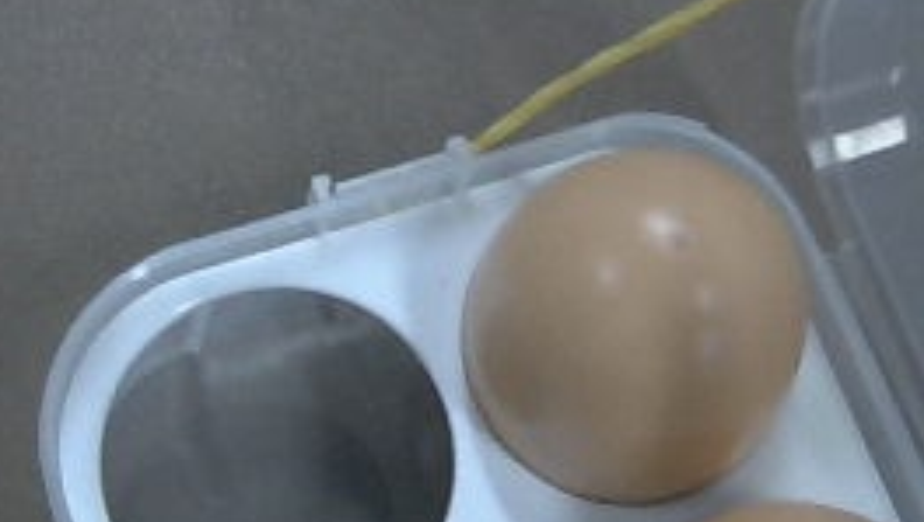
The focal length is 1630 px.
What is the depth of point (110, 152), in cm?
23.8
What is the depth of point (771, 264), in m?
0.191
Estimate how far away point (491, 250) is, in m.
0.204
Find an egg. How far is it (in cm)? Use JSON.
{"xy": [642, 289], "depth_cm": 18.6}
